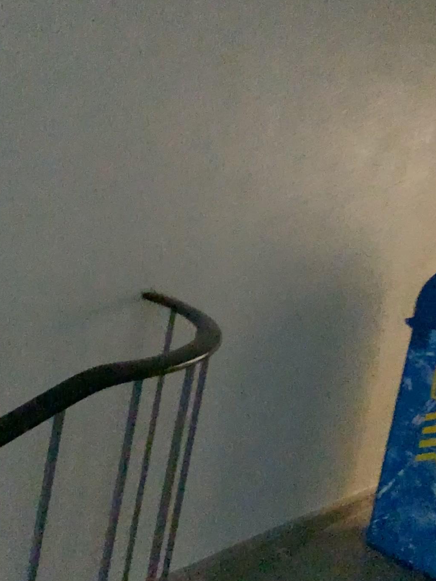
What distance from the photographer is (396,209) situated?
2.54 metres

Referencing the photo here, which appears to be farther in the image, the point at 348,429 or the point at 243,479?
the point at 348,429

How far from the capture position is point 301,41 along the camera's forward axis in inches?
73.7

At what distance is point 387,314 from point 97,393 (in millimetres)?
1453

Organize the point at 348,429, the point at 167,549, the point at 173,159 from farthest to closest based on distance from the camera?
the point at 348,429 > the point at 167,549 > the point at 173,159

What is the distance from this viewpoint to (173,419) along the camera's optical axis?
167 centimetres

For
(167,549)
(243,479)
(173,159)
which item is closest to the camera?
(173,159)

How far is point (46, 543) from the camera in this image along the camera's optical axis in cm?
163

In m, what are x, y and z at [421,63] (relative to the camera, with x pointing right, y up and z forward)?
(0.72, 0.81, 2.41)

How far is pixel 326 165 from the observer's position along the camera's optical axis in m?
2.13

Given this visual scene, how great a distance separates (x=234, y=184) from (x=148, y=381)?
580 millimetres

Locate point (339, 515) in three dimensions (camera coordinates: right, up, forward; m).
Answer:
(0.48, -0.88, 2.67)

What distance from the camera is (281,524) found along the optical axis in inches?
96.3

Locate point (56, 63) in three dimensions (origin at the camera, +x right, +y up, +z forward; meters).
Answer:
(-0.31, 0.44, 1.32)

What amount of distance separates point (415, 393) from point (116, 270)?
1.32m

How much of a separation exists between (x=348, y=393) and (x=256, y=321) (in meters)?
0.75

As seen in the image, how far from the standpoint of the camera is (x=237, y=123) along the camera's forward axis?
1769 millimetres

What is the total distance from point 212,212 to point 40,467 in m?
0.76

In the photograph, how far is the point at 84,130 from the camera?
55.5 inches

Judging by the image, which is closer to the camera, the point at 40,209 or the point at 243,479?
the point at 40,209

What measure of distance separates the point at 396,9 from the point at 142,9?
1.10 m

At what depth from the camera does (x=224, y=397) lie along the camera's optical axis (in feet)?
6.58
